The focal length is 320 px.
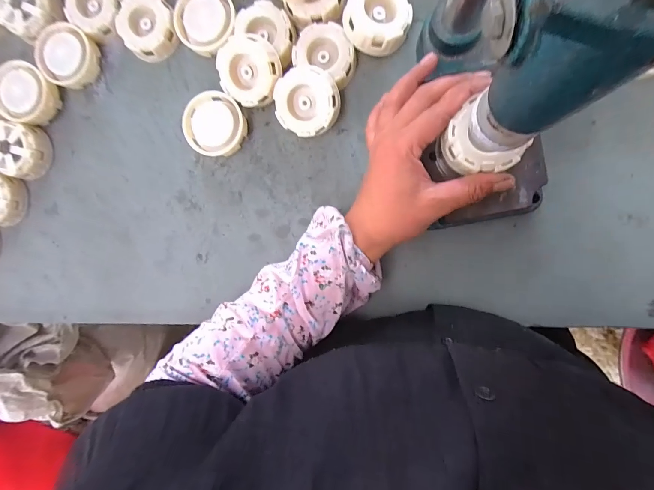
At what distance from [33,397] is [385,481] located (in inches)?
21.54

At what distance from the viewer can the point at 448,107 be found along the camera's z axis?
0.246m

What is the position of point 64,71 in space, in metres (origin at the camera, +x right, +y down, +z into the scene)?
(-0.287, -0.191, 0.353)

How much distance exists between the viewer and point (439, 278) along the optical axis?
32.9cm

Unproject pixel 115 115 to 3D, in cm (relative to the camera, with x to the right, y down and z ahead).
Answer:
(-23.9, -14.7, 36.3)

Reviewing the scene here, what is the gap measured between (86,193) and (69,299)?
133mm

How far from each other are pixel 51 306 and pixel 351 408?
0.387 metres

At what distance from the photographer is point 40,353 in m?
0.476

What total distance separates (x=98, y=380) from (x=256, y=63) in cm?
57.5

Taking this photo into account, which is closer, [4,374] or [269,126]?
[269,126]

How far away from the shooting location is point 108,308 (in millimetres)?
375

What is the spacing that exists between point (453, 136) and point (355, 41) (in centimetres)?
14.4

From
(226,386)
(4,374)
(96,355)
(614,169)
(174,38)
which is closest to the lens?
(226,386)

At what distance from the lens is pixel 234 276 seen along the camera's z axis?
35.1 cm

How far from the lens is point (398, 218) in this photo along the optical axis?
263 millimetres

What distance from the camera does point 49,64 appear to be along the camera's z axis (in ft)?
1.166

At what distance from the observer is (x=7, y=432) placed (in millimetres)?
566

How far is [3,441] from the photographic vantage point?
22.29 inches

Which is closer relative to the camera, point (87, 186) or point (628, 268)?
point (628, 268)

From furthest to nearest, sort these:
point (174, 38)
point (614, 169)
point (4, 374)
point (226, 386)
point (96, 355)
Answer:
1. point (96, 355)
2. point (4, 374)
3. point (174, 38)
4. point (614, 169)
5. point (226, 386)

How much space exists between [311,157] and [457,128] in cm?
15.0

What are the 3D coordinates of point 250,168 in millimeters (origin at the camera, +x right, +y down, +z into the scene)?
(-83, -83, 347)

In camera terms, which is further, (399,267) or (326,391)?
(399,267)
